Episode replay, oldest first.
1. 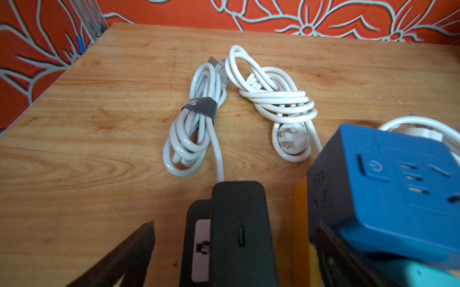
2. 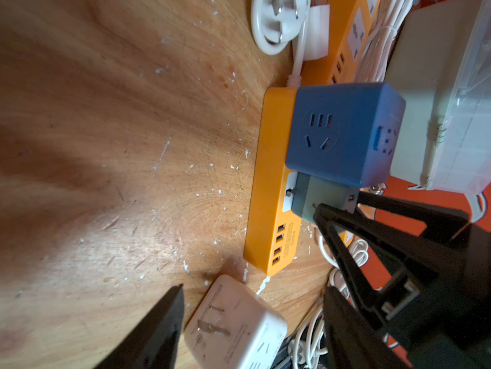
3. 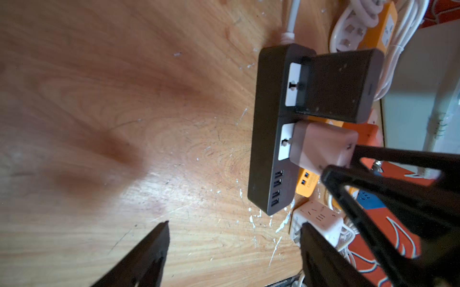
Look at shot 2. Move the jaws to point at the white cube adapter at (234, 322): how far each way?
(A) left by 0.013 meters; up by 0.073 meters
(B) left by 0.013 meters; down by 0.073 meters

(B)

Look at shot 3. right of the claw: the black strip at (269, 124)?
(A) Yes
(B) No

(A)

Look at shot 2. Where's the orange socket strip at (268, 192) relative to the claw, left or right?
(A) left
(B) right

(B)

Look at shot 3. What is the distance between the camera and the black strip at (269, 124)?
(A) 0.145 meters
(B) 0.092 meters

(A)

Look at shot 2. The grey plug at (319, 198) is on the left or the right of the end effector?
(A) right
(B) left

(A)

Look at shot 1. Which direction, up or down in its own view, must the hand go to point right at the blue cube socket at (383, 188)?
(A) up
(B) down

(A)

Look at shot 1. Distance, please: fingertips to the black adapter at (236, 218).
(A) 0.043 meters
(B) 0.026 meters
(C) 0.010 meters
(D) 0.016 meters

(B)

